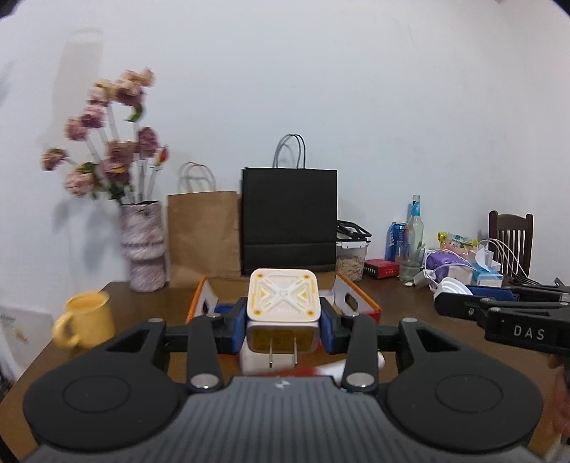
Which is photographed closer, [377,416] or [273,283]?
[377,416]

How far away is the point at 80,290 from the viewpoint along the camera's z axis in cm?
70.9

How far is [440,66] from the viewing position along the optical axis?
806mm

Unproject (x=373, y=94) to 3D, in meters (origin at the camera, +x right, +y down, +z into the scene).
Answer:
(0.307, -0.492, 0.780)

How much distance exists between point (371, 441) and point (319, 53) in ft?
3.108

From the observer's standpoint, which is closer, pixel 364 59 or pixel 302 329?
pixel 302 329

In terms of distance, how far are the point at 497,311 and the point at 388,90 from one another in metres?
0.913

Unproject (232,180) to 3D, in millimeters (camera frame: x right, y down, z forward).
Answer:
(-149, -167, 751)

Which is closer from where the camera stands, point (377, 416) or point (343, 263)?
point (377, 416)

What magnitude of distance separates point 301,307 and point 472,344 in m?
0.479

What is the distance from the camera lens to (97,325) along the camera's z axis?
0.379 metres

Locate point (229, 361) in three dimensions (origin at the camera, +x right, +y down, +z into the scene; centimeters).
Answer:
(-8.5, 19.4, 38.0)

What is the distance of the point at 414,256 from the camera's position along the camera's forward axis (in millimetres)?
793

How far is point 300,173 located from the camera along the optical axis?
683 mm

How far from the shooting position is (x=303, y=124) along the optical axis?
2.490 ft

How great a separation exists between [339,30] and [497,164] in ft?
3.133

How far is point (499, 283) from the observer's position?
61.9 cm

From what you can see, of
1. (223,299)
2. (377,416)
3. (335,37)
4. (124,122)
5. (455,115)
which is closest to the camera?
(377,416)

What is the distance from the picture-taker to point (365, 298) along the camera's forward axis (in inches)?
19.45

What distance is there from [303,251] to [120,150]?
0.528 m

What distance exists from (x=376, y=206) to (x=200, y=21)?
877 mm

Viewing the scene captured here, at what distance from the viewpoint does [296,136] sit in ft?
2.492

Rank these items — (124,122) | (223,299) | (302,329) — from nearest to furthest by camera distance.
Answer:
1. (302,329)
2. (223,299)
3. (124,122)
